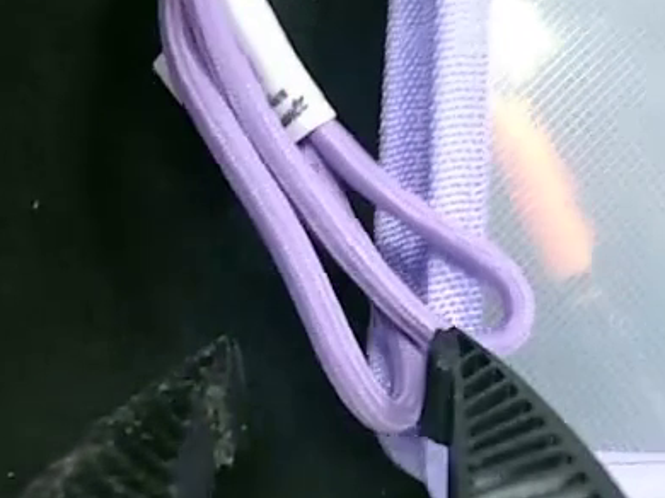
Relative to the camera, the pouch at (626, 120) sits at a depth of 0.188 m.
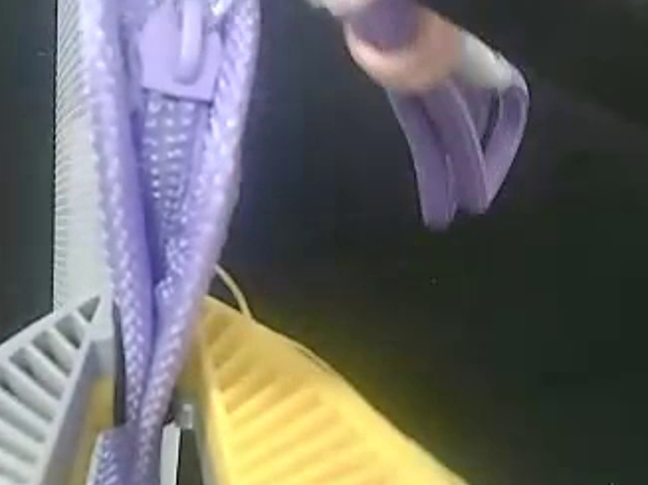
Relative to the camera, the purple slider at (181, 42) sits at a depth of 0.113 m.
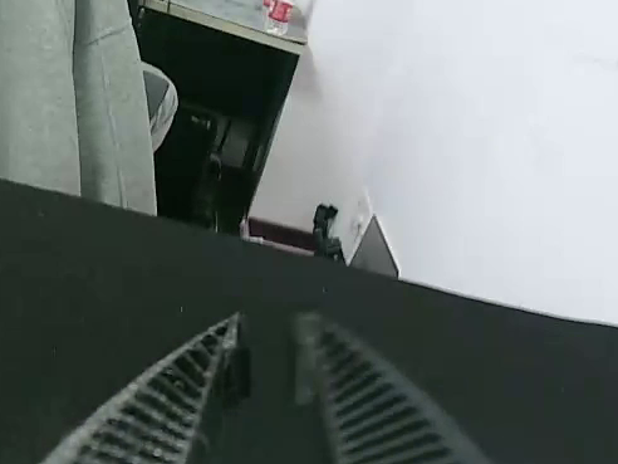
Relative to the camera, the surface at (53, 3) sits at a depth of 0.526 m.
